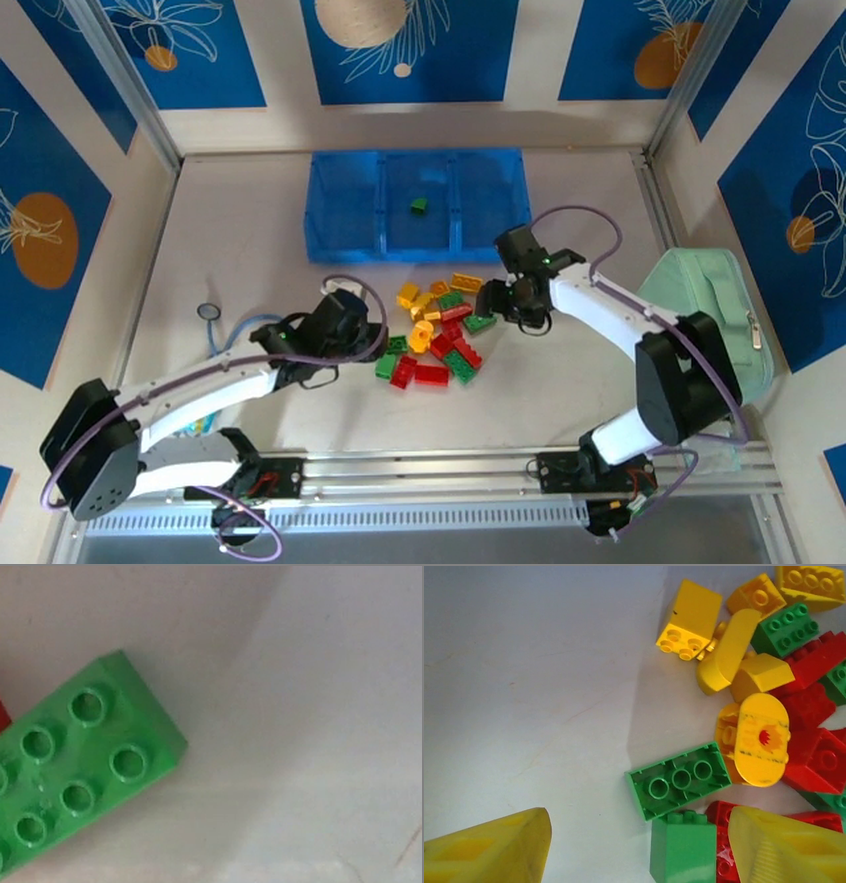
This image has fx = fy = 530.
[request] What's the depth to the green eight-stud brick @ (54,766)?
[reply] Roughly 12.6cm
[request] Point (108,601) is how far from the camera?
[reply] Roughly 13.5cm
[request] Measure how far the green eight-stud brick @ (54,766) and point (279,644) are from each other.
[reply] Roughly 6.3cm
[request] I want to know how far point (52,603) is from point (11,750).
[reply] Roughly 4.1cm
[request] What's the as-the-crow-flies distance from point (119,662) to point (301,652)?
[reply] Roughly 4.5cm
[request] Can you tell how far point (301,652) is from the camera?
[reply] Roughly 13.4cm
